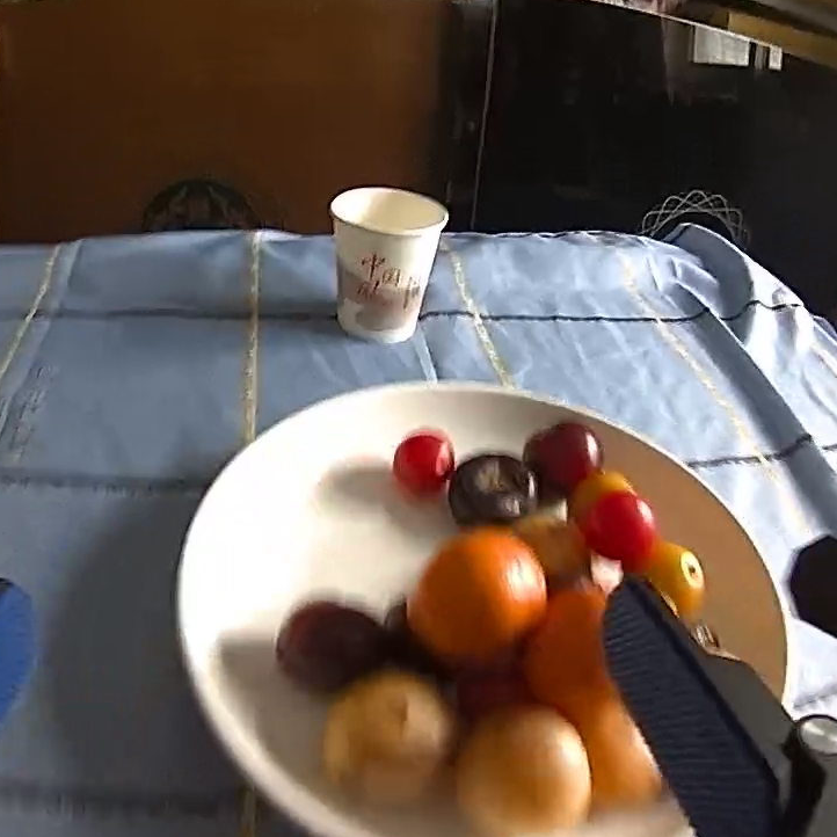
Operator: camera-relative depth of the white paper cup versus the white bowl at (235, 555): farther or closer?
Robot: Farther.
Operator: Which direction, right or left, would a robot push the white bowl at (235, 555) to get it to the white paper cup?
Robot: Right.
Operator: Which way does the white paper cup have to go in the picture to reach the white bowl at (235, 555)? Up or down?
Robot: Down.
